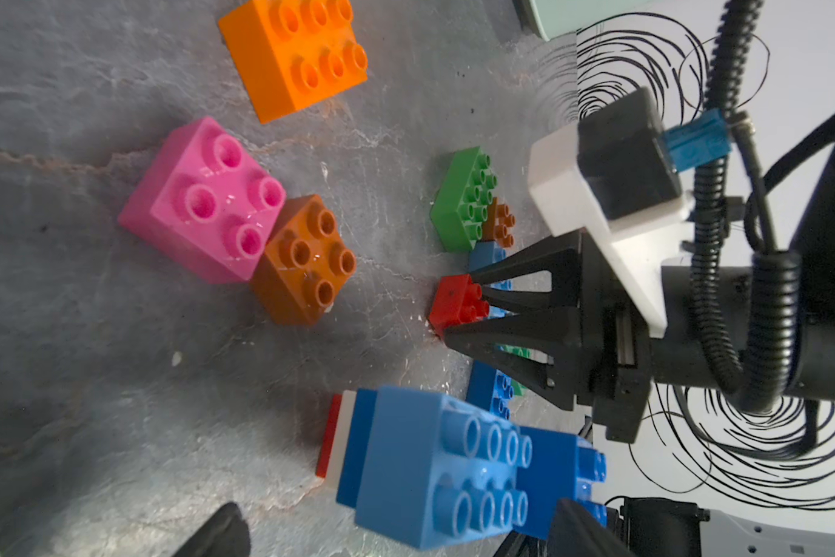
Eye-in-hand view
If you trim the photo inward from its right edge, which gets cut off first, the orange brick near 298,56 or the blue brick near 439,496?
the blue brick

If a spotlight sweeping sideways lit the orange brick near 298,56 first and then the blue brick near 439,496, which way was it moving, left or right?
right

Cropping slivers off the image's lower edge, which object is lost sooner, the blue brick near 439,496 or the orange brick near 298,56?
the blue brick

